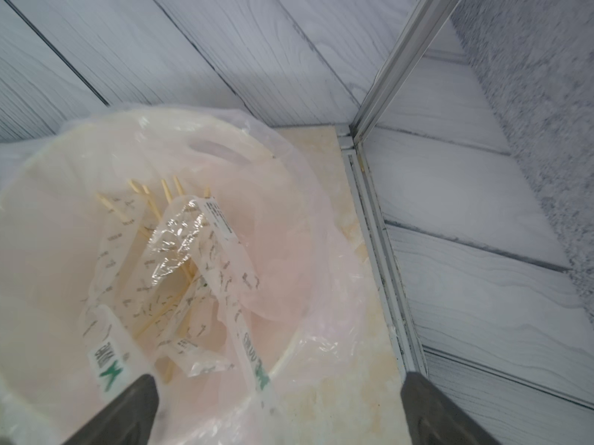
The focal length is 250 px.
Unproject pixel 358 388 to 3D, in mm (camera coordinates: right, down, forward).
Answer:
(90, 231, 366)

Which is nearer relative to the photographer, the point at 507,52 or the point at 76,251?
the point at 76,251

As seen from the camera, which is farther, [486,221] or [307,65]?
[307,65]

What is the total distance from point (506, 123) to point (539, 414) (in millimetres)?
324

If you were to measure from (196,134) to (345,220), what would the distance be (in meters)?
0.323

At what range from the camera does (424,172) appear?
424 mm

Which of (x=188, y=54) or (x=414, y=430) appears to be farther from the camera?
(x=188, y=54)

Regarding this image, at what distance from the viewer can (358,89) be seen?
43.0 centimetres

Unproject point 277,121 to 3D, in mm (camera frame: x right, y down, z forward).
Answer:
(-38, -169, 461)

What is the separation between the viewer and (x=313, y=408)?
0.344m

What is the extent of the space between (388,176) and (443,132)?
0.384ft

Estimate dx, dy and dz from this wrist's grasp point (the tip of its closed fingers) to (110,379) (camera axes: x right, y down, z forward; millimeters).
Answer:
(-95, 23, 31)

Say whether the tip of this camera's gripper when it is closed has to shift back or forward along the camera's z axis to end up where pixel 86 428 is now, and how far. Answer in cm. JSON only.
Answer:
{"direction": "back", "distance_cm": 3.1}

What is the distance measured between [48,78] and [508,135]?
598mm

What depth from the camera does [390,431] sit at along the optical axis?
0.357 meters

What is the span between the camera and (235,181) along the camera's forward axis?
19.1 cm

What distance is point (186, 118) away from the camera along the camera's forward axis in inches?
6.84

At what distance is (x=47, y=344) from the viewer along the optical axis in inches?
5.18

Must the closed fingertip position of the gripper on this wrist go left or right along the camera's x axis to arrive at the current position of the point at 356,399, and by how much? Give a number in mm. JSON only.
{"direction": "right", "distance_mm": 91}

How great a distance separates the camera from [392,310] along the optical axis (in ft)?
1.389

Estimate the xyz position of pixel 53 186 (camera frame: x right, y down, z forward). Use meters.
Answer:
(-0.164, -0.023, 0.159)

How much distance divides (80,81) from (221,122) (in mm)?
311

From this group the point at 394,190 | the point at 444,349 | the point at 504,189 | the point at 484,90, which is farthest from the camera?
the point at 394,190

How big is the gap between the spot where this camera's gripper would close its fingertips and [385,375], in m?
0.360

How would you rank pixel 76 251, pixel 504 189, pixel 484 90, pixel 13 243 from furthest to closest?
pixel 484 90 → pixel 504 189 → pixel 76 251 → pixel 13 243

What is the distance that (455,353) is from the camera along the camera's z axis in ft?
1.263

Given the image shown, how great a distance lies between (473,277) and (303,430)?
307 millimetres
